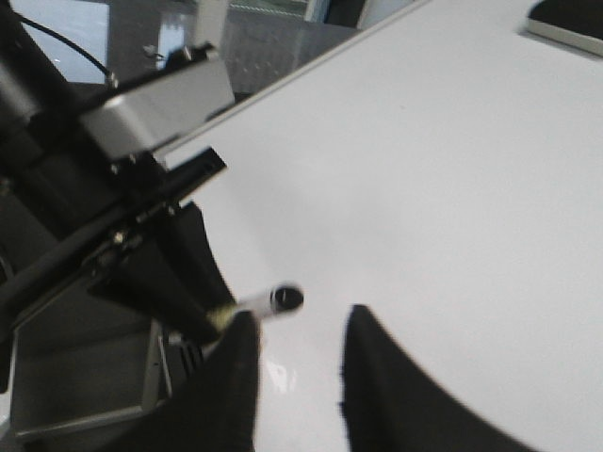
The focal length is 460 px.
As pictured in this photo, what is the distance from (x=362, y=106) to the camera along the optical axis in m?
0.589

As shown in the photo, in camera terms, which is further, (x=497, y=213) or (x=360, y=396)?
(x=497, y=213)

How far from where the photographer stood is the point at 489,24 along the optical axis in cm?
60.0

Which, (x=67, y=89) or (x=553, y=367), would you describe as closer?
(x=67, y=89)

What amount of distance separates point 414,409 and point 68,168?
0.180 m

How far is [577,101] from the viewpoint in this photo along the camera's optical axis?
47.2cm

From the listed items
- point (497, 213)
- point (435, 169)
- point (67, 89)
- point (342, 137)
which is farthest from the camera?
point (342, 137)

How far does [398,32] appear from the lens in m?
0.665

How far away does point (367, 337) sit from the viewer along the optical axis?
101 mm

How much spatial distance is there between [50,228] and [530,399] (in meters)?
0.209

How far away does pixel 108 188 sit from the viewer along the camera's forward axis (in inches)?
8.26

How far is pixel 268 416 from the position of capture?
38.4 centimetres

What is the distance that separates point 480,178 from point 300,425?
0.926 feet

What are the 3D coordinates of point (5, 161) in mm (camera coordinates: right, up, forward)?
(-129, 23, 200)

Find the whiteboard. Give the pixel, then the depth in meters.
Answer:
(423, 169), 0.487 meters

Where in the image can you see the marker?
(269, 300)

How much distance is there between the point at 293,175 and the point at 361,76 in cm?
18.3

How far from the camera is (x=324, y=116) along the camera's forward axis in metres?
0.605

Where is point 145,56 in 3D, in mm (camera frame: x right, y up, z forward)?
(-327, 325, 950)
